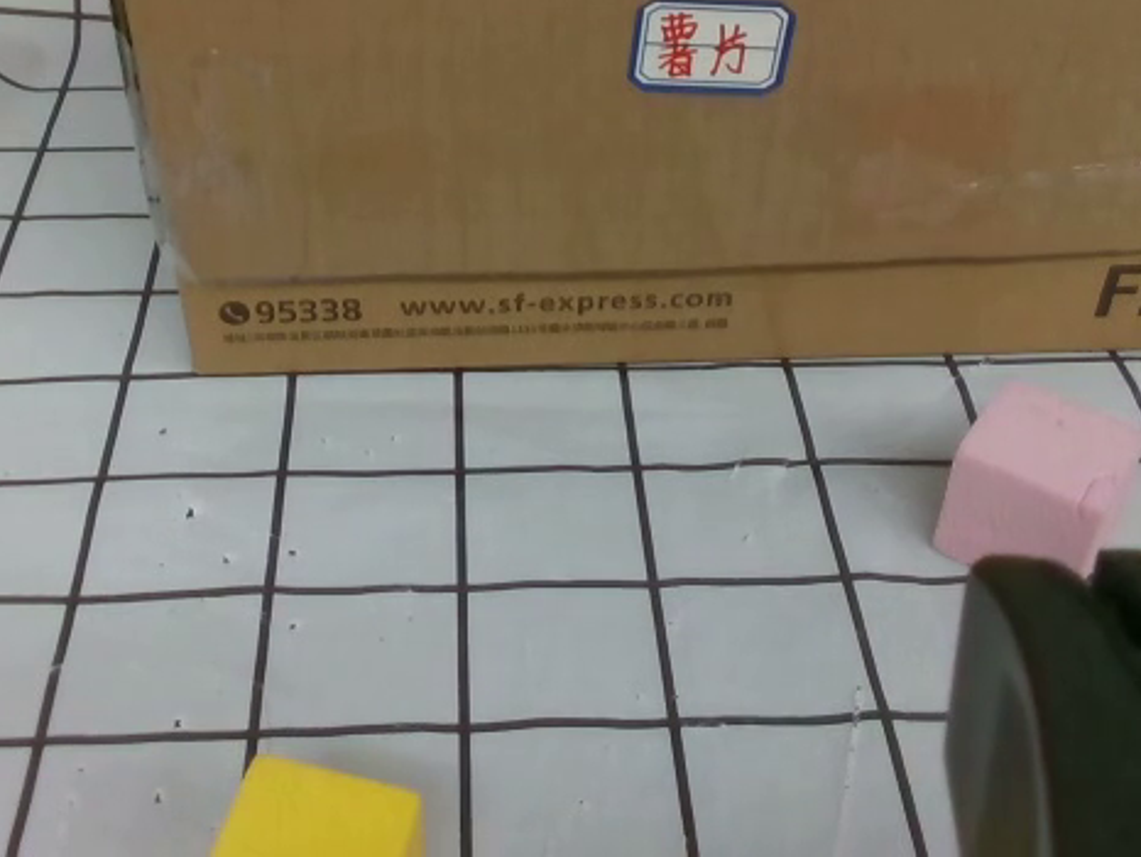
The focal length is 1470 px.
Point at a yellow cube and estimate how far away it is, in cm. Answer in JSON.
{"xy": [321, 814], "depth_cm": 28.7}
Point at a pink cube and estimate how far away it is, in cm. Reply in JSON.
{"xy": [1039, 478], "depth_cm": 35.5}
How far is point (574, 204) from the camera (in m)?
0.393
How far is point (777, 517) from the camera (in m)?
0.392
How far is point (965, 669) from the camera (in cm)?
11.3
